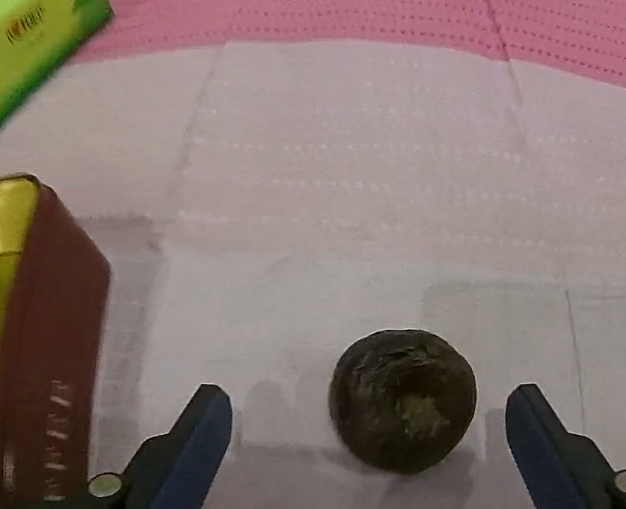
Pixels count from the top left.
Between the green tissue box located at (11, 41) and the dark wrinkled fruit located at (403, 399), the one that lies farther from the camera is the green tissue box.
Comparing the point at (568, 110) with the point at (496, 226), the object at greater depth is the point at (568, 110).
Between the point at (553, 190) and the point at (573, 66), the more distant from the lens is the point at (573, 66).
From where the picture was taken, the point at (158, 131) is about 20.2cm away.
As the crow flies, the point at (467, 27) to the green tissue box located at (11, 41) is 26.7cm.
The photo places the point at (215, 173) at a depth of 18.5cm.
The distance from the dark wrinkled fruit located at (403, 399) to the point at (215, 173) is 12.0cm.
